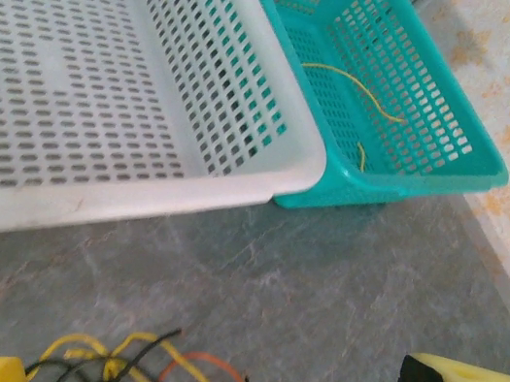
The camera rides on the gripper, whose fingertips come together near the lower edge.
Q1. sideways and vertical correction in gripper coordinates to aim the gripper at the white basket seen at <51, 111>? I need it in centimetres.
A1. 11.9cm to the left / 3.1cm up

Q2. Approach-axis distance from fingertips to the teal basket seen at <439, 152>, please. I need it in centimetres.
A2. Approx. 35.2cm

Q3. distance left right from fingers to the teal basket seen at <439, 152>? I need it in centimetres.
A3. 25.3cm to the right

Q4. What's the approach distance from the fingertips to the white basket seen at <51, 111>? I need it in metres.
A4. Approx. 0.221m

